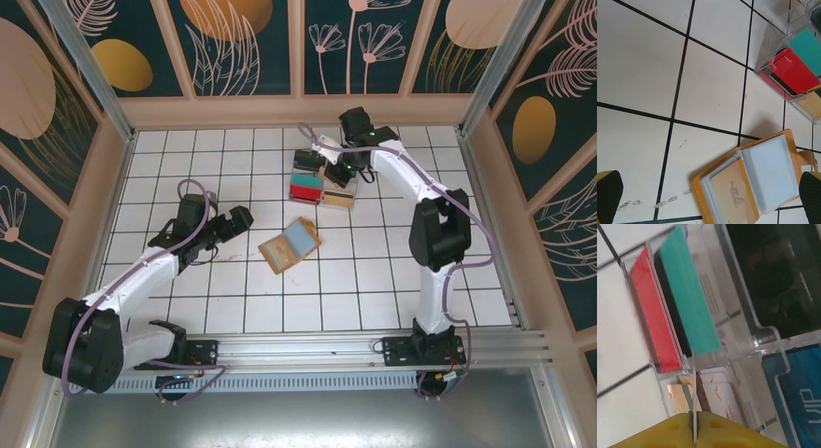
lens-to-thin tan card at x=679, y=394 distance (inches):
7.7
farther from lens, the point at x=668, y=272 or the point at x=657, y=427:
point at x=668, y=272
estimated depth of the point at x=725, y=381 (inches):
6.5
